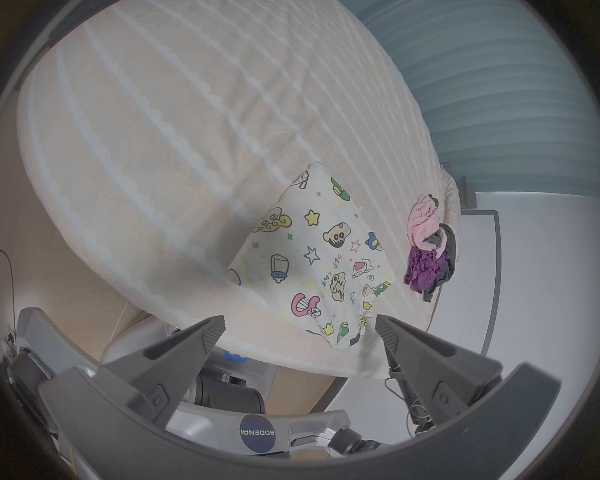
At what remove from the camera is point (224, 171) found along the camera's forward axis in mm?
183

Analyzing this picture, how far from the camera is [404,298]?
524 mm

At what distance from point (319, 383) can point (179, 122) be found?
1.485 metres

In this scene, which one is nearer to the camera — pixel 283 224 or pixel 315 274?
pixel 283 224

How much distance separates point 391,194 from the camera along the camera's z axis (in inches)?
16.36

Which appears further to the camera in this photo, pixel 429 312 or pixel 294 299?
pixel 429 312

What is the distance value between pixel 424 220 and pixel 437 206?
31.3cm

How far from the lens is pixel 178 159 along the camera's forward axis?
0.151 metres

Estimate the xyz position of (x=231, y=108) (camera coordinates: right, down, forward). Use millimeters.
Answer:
(-95, -183, 177)

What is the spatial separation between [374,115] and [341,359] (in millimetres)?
670

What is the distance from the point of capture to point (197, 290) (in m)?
0.172

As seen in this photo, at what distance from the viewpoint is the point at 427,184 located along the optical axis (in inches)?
25.69

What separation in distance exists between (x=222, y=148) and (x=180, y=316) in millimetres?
217

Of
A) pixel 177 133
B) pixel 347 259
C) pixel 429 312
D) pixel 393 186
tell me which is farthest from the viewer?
pixel 429 312

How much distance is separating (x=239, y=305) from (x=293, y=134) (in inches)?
10.64

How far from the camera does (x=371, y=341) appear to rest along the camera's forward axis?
1.352 feet

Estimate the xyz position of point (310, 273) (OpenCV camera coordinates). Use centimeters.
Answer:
(1.4, 4.5, 21.4)

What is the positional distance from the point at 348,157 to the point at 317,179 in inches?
5.52

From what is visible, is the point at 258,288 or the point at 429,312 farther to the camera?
the point at 429,312

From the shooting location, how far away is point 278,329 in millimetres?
237

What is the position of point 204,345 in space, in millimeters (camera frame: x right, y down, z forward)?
(-50, 56, 69)

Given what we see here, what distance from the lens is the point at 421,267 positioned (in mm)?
503

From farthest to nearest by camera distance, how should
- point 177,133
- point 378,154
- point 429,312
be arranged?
point 429,312, point 378,154, point 177,133
